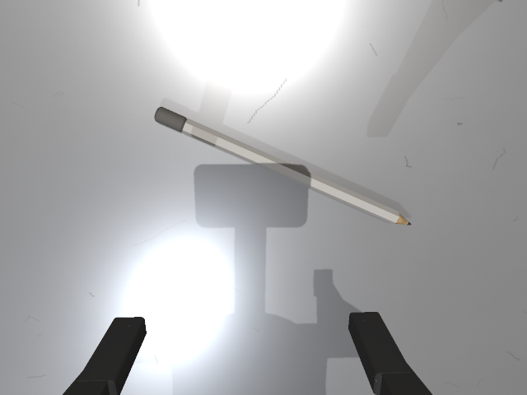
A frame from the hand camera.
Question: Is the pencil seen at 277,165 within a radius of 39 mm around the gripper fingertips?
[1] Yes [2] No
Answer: [2]

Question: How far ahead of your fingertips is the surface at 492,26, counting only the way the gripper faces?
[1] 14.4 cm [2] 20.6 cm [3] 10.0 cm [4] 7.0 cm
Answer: [4]

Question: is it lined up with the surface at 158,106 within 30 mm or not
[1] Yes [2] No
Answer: [2]

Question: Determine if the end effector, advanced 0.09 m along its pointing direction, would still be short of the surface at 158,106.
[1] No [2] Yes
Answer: [1]

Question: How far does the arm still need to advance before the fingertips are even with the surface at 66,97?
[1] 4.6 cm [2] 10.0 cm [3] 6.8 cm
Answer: [3]

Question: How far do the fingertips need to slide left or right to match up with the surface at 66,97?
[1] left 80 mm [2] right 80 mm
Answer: [1]

